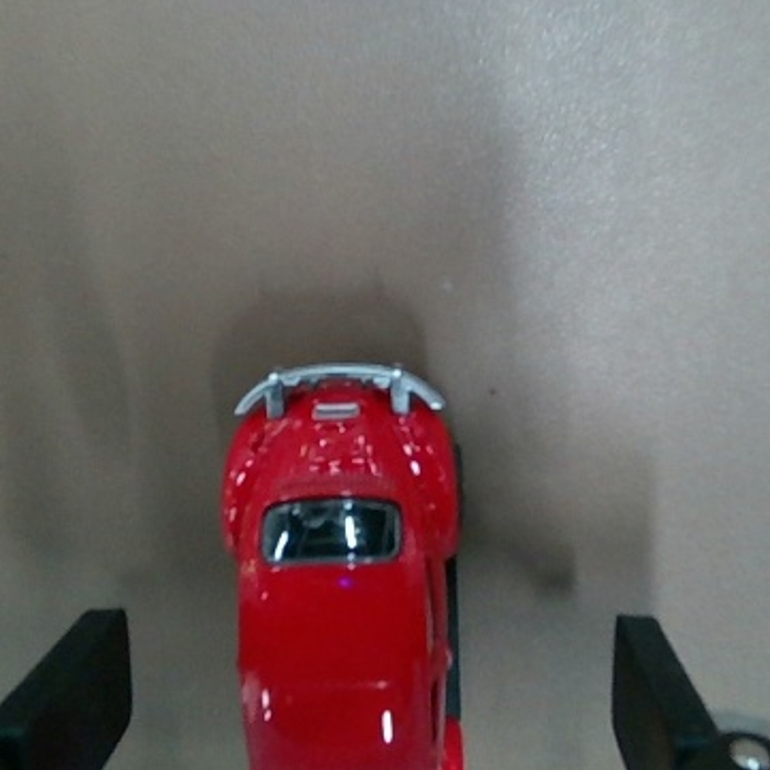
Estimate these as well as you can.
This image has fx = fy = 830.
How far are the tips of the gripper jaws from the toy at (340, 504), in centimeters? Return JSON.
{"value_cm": 4.3}

